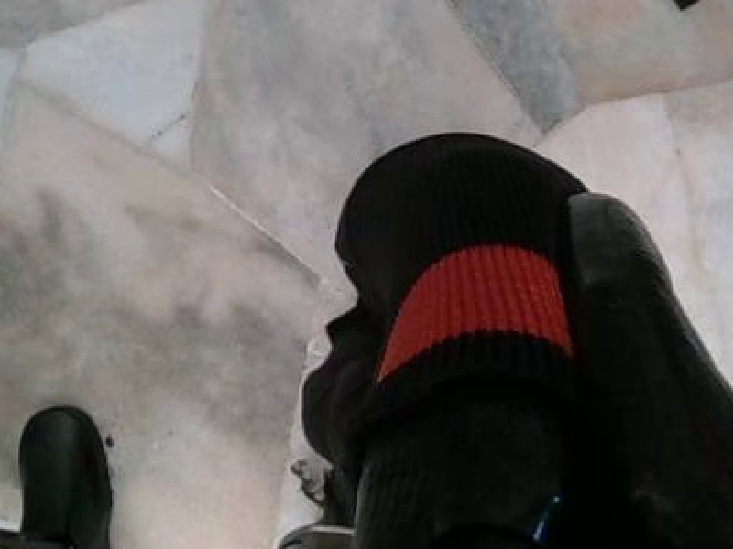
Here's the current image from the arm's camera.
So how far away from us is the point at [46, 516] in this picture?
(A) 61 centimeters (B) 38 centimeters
A

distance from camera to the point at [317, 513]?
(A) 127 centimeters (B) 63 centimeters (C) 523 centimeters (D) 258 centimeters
B

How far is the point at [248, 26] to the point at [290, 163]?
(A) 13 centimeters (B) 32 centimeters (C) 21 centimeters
A

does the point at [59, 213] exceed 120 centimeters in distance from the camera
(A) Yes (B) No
B

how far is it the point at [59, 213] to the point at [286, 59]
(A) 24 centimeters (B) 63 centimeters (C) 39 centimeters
A

